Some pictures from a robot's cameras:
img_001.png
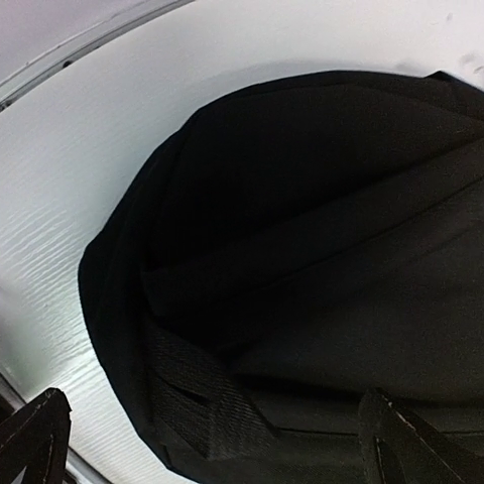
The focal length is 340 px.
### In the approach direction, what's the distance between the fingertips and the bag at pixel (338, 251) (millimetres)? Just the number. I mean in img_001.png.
100

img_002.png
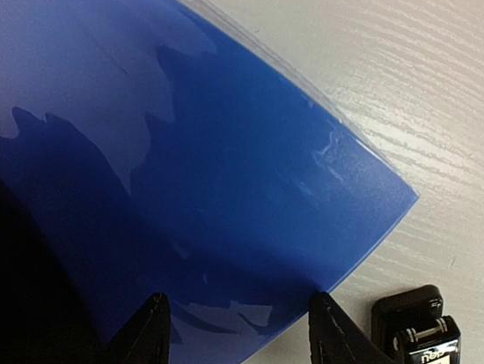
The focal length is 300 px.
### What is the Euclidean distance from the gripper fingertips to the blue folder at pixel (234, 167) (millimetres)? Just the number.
49

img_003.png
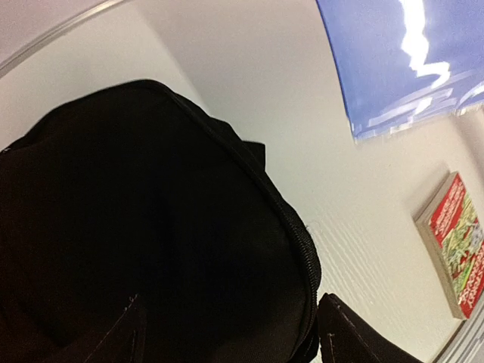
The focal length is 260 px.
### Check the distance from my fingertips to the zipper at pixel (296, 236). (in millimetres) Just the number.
62

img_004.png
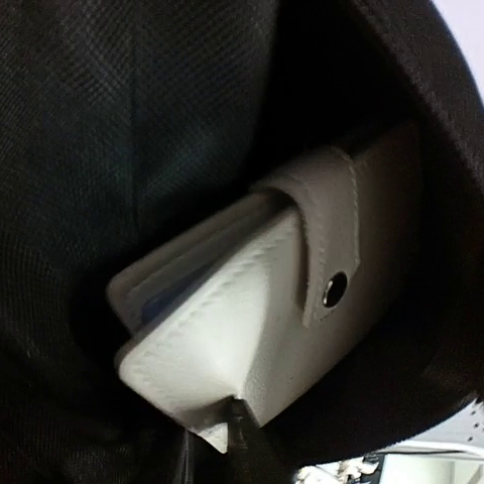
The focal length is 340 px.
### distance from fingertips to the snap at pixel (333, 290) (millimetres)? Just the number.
50

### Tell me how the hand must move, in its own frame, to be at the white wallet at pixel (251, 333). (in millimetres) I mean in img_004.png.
9 right, 35 up, 4 back

